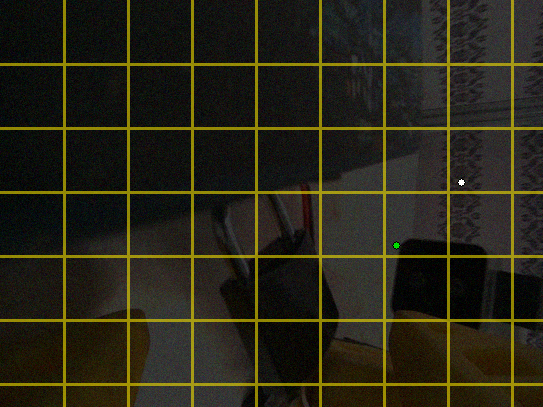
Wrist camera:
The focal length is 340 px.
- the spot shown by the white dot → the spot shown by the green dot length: 29.1 cm.
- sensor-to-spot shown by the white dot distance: 65.9 cm.
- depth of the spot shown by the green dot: 47.8 cm.
